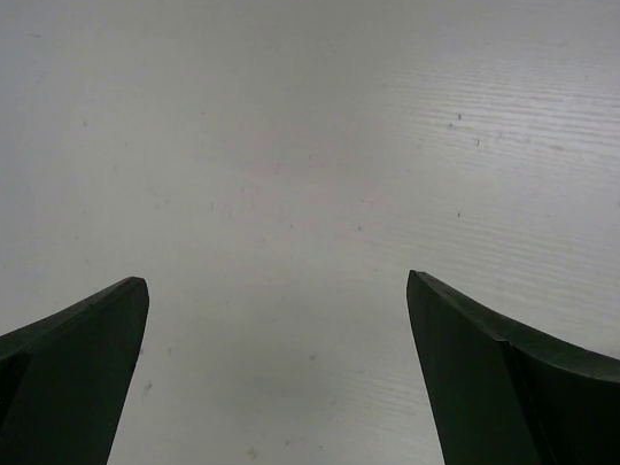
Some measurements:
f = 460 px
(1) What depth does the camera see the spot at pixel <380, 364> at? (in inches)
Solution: Around 11.4 in.
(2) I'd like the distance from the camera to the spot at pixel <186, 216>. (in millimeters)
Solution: Around 312 mm.
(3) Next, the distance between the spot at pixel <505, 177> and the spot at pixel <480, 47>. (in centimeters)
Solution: Around 7.8 cm.
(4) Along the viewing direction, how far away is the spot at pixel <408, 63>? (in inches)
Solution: Around 10.9 in.
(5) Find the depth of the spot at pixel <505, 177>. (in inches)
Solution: Around 10.6 in.
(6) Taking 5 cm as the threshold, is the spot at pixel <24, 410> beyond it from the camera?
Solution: Yes.
